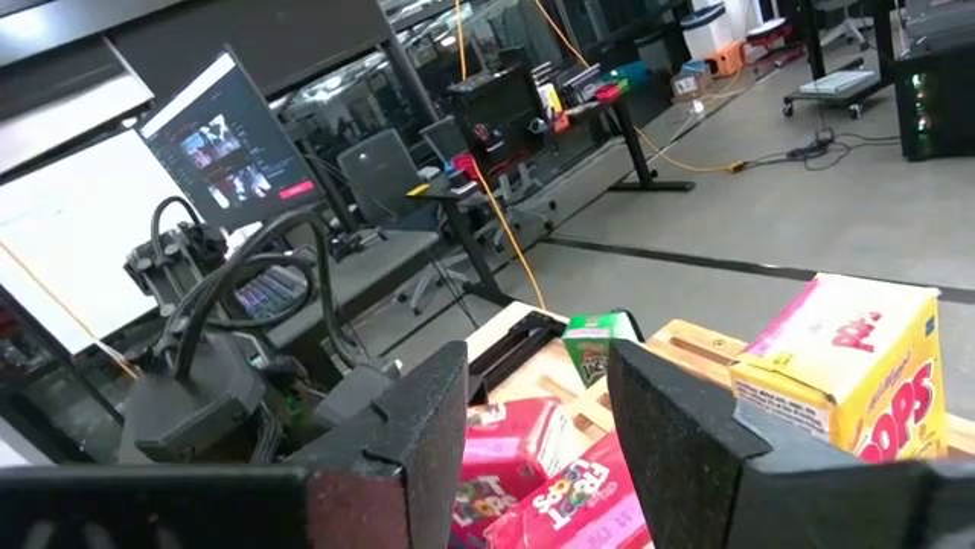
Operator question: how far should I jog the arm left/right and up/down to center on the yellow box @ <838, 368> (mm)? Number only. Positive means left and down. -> [-110, +36]
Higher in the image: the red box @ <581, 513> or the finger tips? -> the finger tips
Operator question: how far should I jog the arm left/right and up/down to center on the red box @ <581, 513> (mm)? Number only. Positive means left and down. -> [-19, +82]
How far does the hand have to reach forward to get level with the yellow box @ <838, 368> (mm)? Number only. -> 54
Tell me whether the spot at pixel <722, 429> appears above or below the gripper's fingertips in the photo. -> below
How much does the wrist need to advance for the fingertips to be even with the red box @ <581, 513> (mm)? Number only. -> 35
